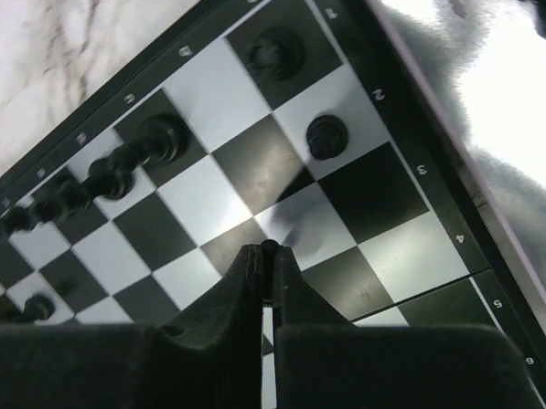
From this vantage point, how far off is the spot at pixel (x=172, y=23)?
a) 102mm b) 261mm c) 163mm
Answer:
c
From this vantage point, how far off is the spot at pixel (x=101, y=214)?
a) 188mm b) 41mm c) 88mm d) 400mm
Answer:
a
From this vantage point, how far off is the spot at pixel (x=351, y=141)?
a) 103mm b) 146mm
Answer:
b
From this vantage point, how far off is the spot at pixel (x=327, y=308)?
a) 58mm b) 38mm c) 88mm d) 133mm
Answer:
c
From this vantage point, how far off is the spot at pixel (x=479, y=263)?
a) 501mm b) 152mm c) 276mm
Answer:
b
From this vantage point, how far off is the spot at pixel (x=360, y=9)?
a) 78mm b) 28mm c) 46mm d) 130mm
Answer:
d
